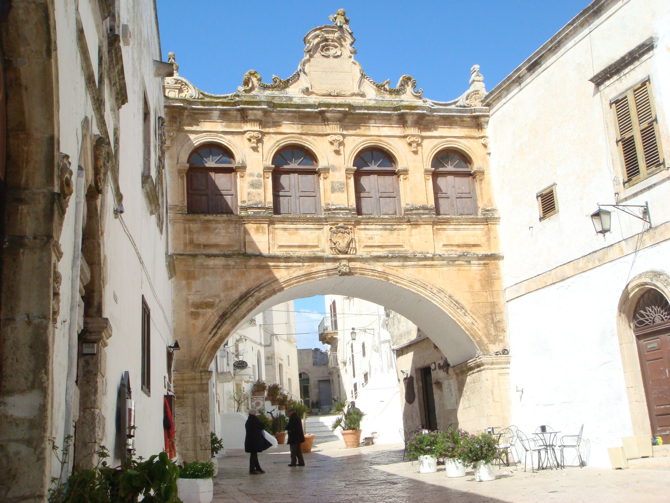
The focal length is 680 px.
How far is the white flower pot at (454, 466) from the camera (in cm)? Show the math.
Endpoints: (445, 467), (465, 467)
Real span: about 28.6 cm
Apparent span = 465 - 445 = 20 px
Distance from the camera = focal length * real span / apparent span = 680 * 28.6 / 20 = 972.4 cm
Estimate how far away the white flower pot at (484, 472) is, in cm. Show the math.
Endpoints: (474, 472), (495, 472)
Real span: about 28.3 cm
Apparent span = 495 - 474 = 21 px
Distance from the camera = focal length * real span / apparent span = 680 * 28.3 / 21 = 916.4 cm
